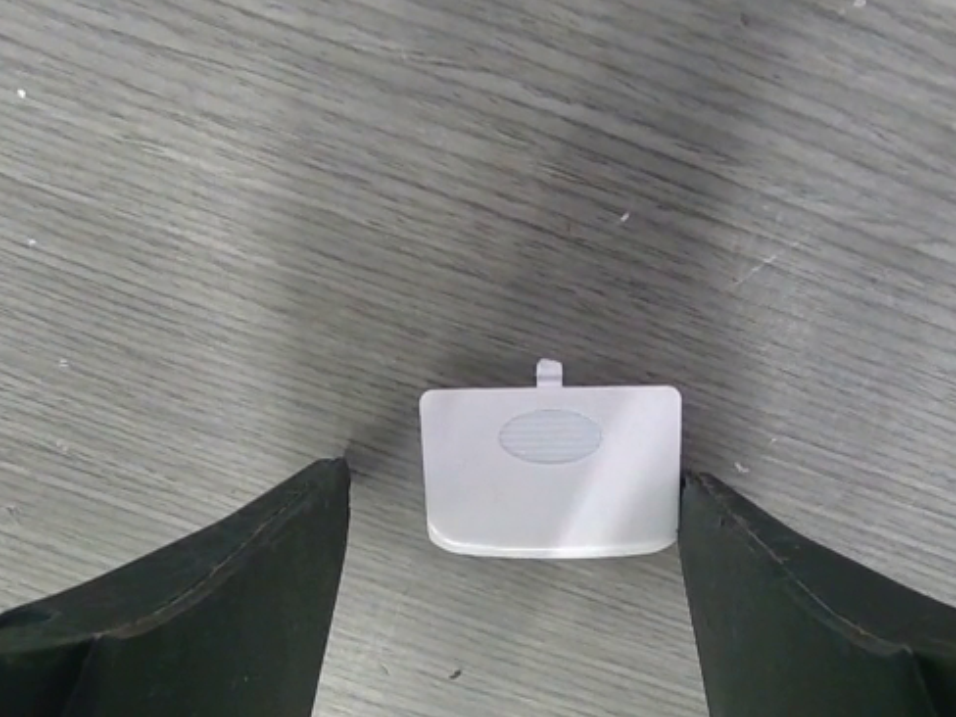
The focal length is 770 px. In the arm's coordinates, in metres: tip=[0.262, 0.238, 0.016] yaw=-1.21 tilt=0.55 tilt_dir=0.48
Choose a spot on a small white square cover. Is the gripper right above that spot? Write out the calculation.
Small white square cover: at (549, 469)
Where the gripper would land: (509, 483)
Error right in the picture ≈ 0.008 m
Error up in the picture ≈ 0.005 m
Picture right, in the arm's axes = (cos(yaw), sin(yaw)) = (cos(-1.21), sin(-1.21)) = (0.353, -0.936)
Picture up, in the arm's axes = (-sin(yaw), cos(yaw)) = (0.936, 0.353)
Move = error right × picture right + error up × picture up = 0.008 × (0.353, -0.936) + 0.005 × (0.936, 0.353) = (0.008, -0.006) m
Target = tip + move = (0.262, 0.238) + (0.008, -0.006) = (0.270, 0.232) m
Distance to move = √(0.008² + (-0.006)²) = 0.010 m
Lined up (within 0.02 m)? 0.010 < 0.02, so yes
